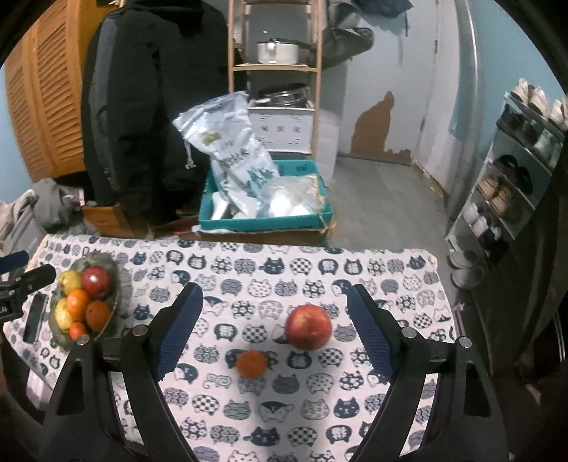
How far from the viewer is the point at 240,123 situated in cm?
57.4

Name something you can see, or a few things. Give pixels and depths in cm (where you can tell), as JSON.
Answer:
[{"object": "shoe rack", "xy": [514, 170]}, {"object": "small orange tangerine", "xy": [252, 362], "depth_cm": 27.3}, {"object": "dark phone", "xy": [35, 316]}, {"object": "bowl", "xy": [113, 273], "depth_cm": 39.8}, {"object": "loose red apple", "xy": [308, 327], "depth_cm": 29.0}]

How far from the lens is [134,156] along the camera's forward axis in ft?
1.676

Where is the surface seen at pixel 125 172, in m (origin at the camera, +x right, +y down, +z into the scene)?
(-0.439, -0.168, 0.522)

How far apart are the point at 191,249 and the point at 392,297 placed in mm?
413

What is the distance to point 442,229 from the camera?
1.025 metres

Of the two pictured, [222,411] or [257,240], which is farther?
[257,240]

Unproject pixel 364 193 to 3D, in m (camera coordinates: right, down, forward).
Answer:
(0.549, -0.222, 1.245)

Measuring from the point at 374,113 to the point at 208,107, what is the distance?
1325 millimetres

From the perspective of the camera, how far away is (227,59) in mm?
607

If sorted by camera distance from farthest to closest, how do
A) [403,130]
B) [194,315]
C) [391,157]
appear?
[391,157], [403,130], [194,315]

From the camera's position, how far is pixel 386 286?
382mm

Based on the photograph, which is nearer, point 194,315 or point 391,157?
point 194,315

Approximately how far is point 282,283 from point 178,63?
63.2 centimetres

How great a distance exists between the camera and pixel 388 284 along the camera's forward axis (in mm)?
385

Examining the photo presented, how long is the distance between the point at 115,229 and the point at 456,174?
1940 mm

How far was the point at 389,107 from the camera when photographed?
1255 mm

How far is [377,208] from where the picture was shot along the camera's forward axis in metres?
1.145
